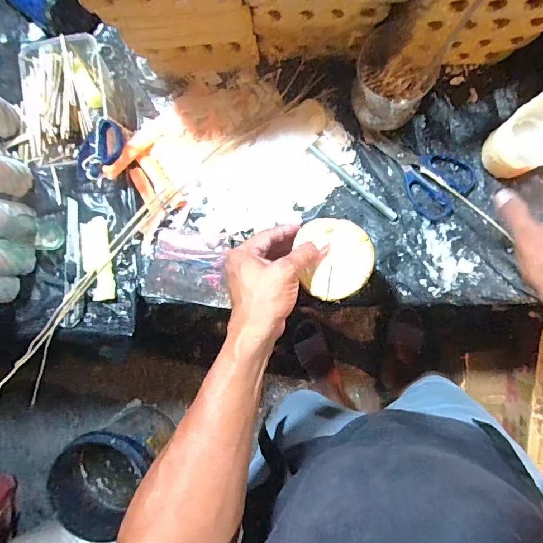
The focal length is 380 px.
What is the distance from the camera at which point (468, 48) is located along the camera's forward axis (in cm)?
49.7

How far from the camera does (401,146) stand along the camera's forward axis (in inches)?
21.47

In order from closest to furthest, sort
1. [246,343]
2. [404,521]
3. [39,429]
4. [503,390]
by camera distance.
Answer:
[404,521] < [246,343] < [503,390] < [39,429]

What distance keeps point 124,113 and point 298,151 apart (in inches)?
10.93

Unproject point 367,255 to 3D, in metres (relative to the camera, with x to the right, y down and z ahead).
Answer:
(0.101, -0.017, 0.397)

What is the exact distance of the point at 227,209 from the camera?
570 millimetres

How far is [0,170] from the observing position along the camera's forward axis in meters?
0.554

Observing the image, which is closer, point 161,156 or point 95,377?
point 161,156

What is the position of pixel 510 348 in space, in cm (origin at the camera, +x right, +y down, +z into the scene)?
(63.1, 20.3, 97.9)

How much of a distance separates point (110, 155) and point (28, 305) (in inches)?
11.89

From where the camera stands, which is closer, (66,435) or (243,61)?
(243,61)

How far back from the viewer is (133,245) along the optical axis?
1.912 feet

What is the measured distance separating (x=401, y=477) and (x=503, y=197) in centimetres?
32.6

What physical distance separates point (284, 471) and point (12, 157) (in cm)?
61.2

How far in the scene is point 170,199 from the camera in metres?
0.574

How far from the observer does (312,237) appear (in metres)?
0.408

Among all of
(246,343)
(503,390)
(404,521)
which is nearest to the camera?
(404,521)

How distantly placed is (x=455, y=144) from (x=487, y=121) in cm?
5.5

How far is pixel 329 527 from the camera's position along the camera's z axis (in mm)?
254

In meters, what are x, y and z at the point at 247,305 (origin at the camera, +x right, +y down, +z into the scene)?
(-0.022, 0.032, 0.358)

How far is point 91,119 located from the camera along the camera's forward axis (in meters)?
0.532

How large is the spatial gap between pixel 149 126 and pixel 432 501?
576 mm
